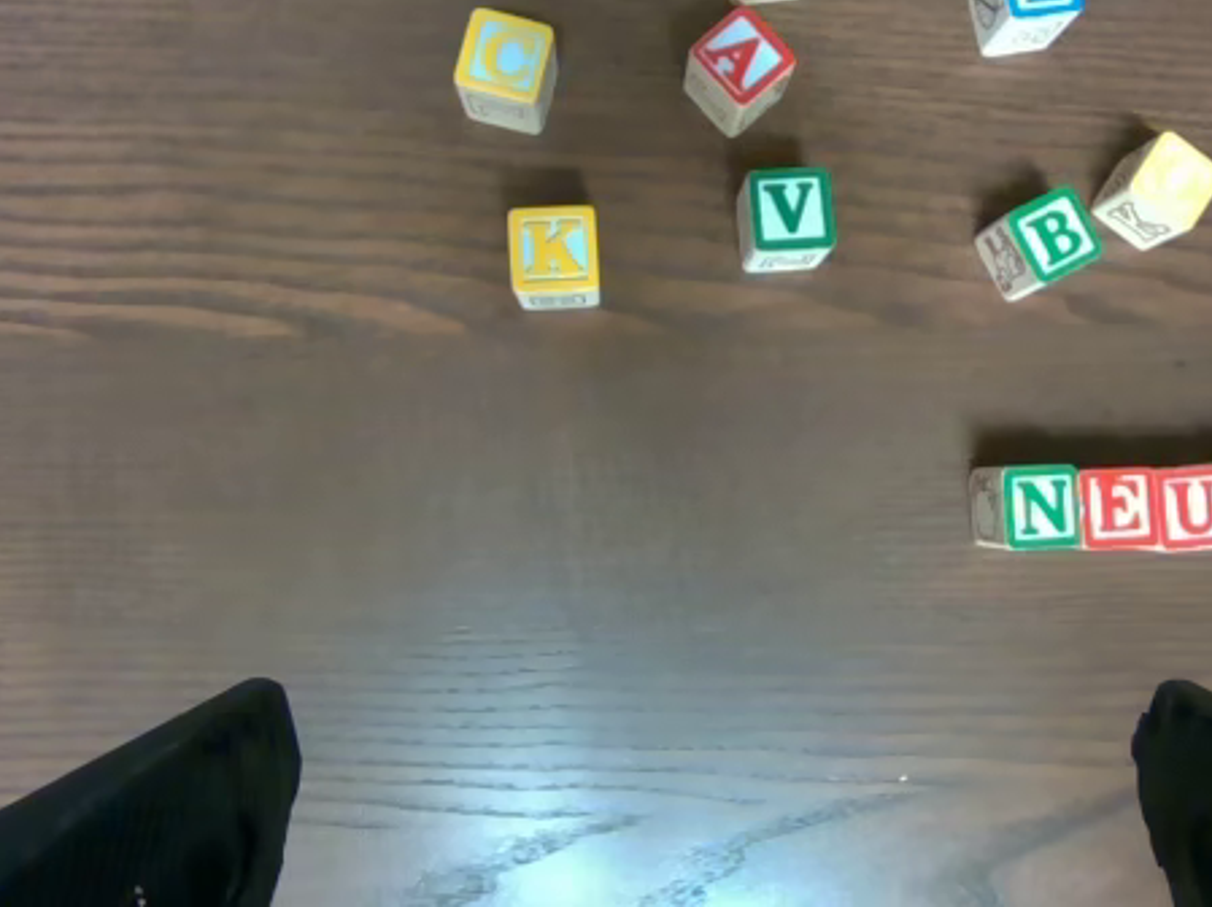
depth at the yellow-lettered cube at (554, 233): 30.7 centimeters
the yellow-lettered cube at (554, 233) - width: 3.0 centimeters
